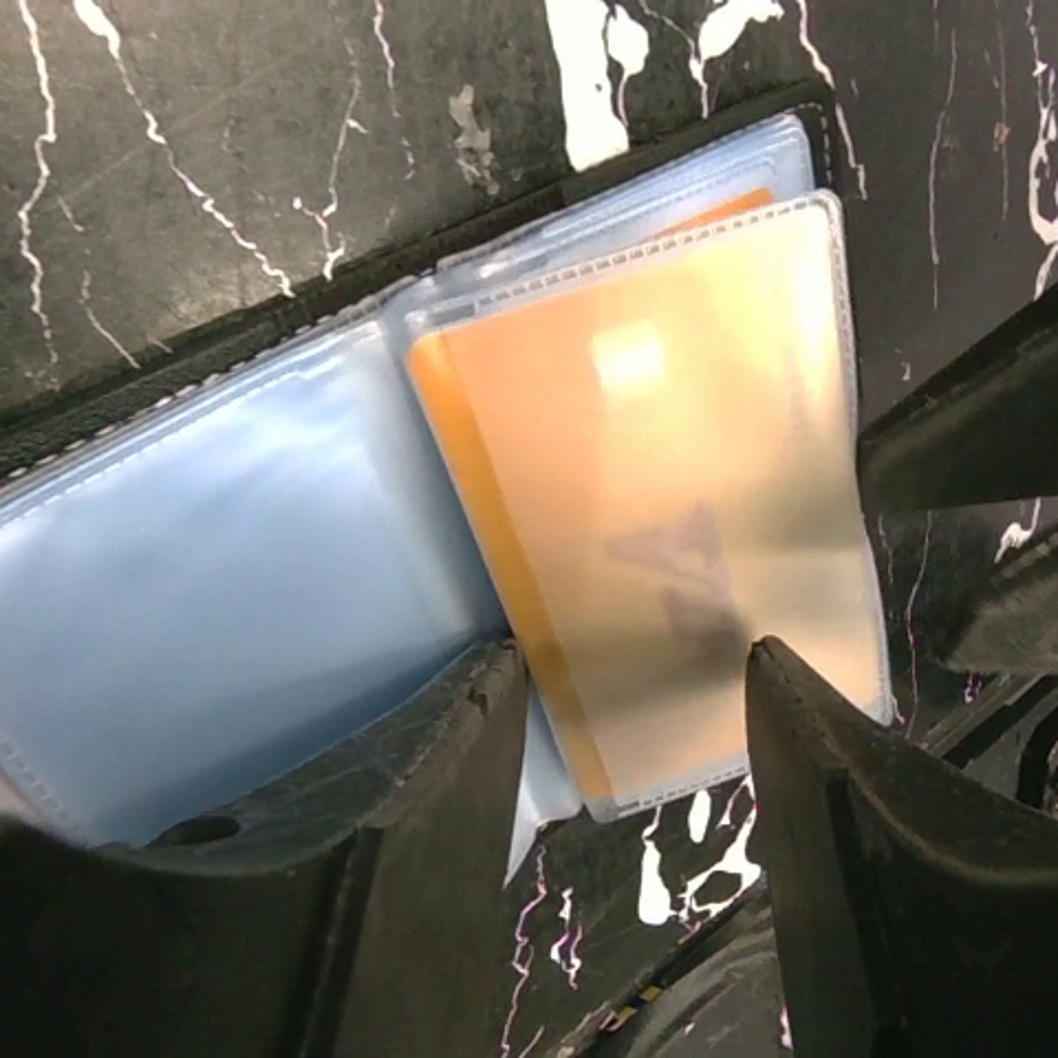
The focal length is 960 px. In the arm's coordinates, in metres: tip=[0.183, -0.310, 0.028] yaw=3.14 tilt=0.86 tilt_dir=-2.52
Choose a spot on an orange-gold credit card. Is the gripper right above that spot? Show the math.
Orange-gold credit card: pixel (655, 486)
Spot straight below the gripper: (631, 651)
Gap right in the picture ≈ -0.001 m
Gap up in the picture ≈ 0.030 m
Picture right, in the arm's axes = (cos(yaw), sin(yaw)) = (cos(3.14), sin(3.14)) = (-1.000, 0.002)
Picture up, in the arm's axes = (-sin(yaw), cos(yaw)) = (-0.002, -1.000)
Move = gap right · picture right + gap up · picture up = -0.001 · (-1.000, 0.002) + 0.030 · (-0.002, -1.000) = (0.001, -0.030) m
Goal = tip + move = (0.183, -0.310) + (0.001, -0.030) = (0.184, -0.340) m
Length of the move = √(0.001² + (-0.030)²) = 0.030 m
Lined up (within 0.02 m)? 0.030 ≥ 0.02, so no
